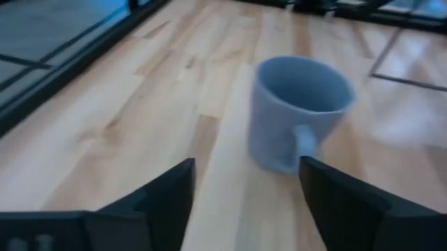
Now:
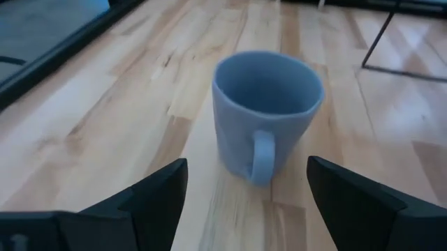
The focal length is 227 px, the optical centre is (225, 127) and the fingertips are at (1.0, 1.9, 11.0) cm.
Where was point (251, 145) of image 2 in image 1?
[292, 138]
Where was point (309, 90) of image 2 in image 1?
[339, 92]
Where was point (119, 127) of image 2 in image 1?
[152, 123]
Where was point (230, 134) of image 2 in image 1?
[270, 129]
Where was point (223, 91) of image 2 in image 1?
[268, 89]
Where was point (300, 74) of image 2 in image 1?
[331, 78]
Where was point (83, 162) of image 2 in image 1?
[121, 156]
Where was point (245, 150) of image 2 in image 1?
[283, 144]
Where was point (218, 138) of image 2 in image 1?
[251, 134]
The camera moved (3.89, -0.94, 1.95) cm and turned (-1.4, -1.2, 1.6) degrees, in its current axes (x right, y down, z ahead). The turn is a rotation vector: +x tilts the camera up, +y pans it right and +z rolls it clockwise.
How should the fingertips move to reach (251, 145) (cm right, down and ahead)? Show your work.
Same point in image 1: (292, 138)
Lens distortion: small
Corrected for the turn = (292, 138) rotated by (1.4, 1.2, -1.6) degrees = (297, 131)
Parallax in x = 297 - 251 = 46 px
Pixels from centre = 297 - 225 = 72 px
Depth = (focal length * move right - pixels from centre * move ahead) / parallax = (227 * 3.89 - 72 * 1.95) / 46 = (883.03 - 140.4) / 46 = 742.63 / 46 = 16.1 cm
Right of the camera = (x - centre x) * depth / focal length = (251 - 225) * 16.1 / 227 = 1.8 cm
Down from the camera = (y - centre y) * depth / focal length = (145 - 127) * 16.1 / 227 = 1.3 cm
From the fingertips = (right, down, depth) - fingertips = (1.8, 1.3, 16.1) - (1.0, 1.9, 11.0) = (0.8, -0.6, 5.1) cm
Between the fingers? no
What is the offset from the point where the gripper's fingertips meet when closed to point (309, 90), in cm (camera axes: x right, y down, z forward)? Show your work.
Same point in image 1: (339, 92)
Lens distortion: small
Corrected for the turn = (339, 92) rotated by (1.4, 1.2, -1.6) degrees = (344, 83)
Parallax in x = 344 - 309 = 35 px
Pixels from centre = 344 - 225 = 119 px
Depth = (focal length * move right - pixels from centre * move ahead) / parallax = (227 * 3.89 - 119 * 1.95) / 35 = (883.03 - 232.05) / 35 = 650.98 / 35 = 18.6 cm
Right of the camera = (x - centre x) * depth / focal length = (309 - 225) * 18.6 / 227 = 6.9 cm
Down from the camera = (y - centre y) * depth / focal length = (90 - 127) * 18.6 / 227 = -3.0 cm
From the fingertips = (right, down, depth) - fingertips = (6.9, -3.0, 18.6) - (1.0, 1.9, 11.0) = (5.9, -4.9, 7.6) cm
Between the fingers? no
